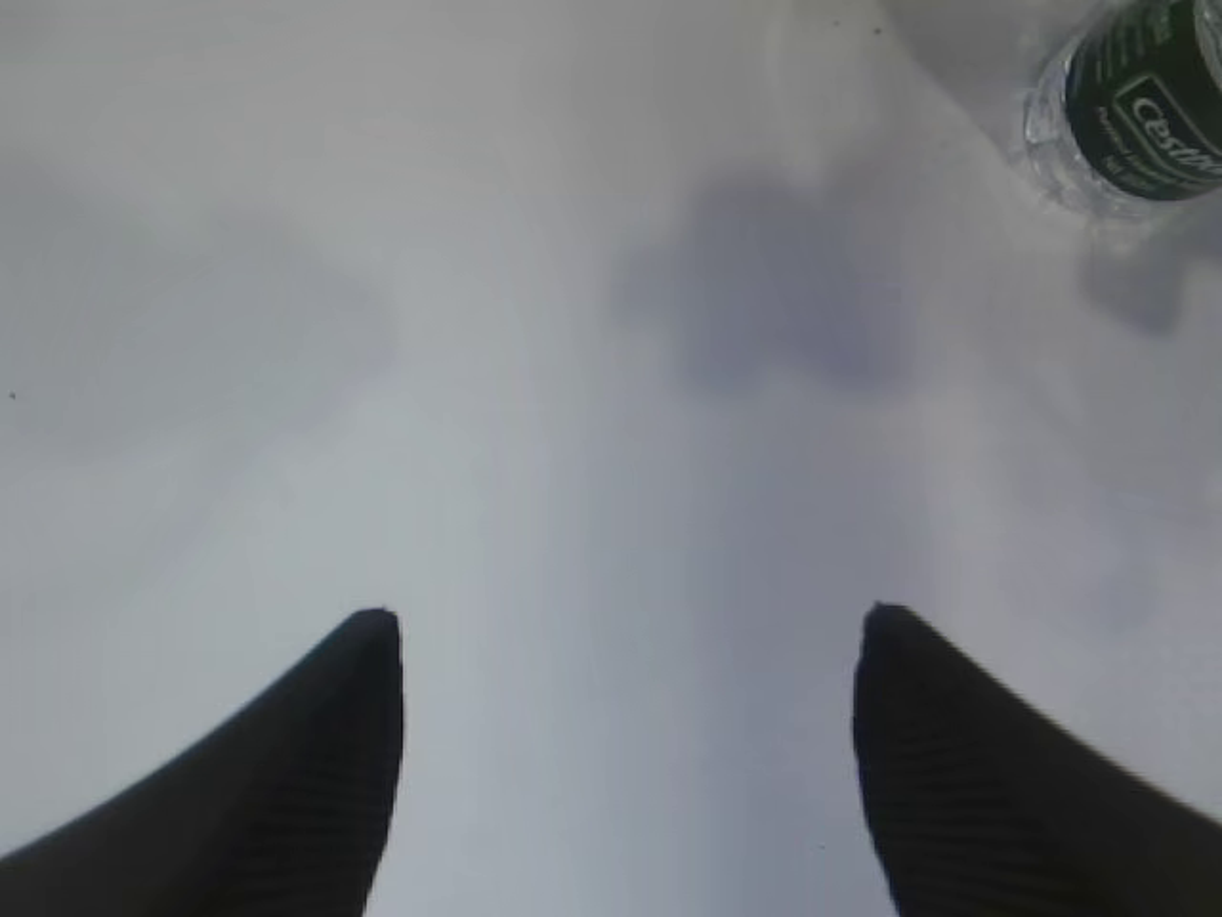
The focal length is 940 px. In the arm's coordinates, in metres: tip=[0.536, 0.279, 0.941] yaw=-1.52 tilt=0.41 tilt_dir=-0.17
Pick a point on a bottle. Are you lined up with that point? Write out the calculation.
Bottle: at (1121, 125)
Going straight down, the gripper lands at: (570, 547)
Gap right in the picture ≈ 0.143 m
Gap up in the picture ≈ 0.117 m
Picture right, in the arm's axes = (cos(yaw), sin(yaw)) = (cos(-1.52), sin(-1.52)) = (0.051, -0.999)
Picture up, in the arm's axes = (-sin(yaw), cos(yaw)) = (0.999, 0.051)
Move = gap right × picture right + gap up × picture up = 0.143 × (0.051, -0.999) + 0.117 × (0.999, 0.051) = (0.124, -0.137) m
Target = tip + move = (0.536, 0.279) + (0.124, -0.137) = (0.660, 0.142) m
Length of the move = √(0.124² + (-0.137)²) = 0.185 m
Lined up (within 0.02 m)? 0.185 ≥ 0.02, so no
